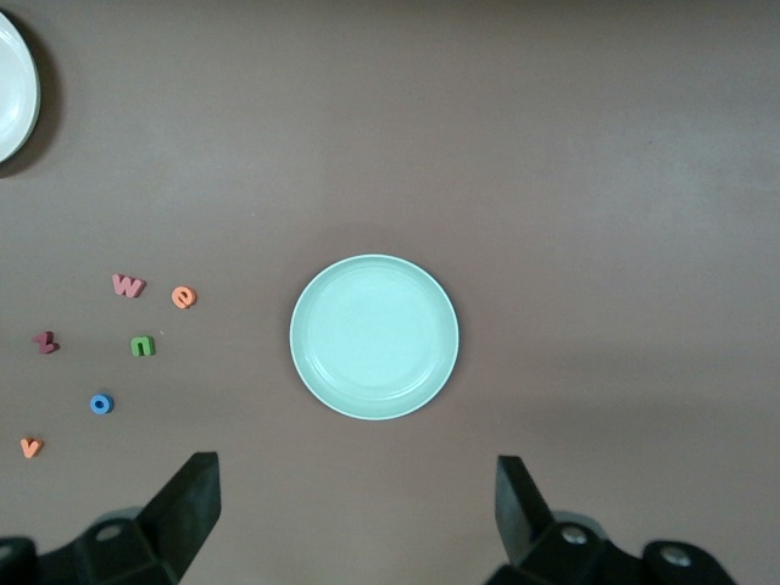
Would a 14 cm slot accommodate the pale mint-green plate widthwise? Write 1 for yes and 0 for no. 0
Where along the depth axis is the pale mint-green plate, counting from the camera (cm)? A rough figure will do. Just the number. 57
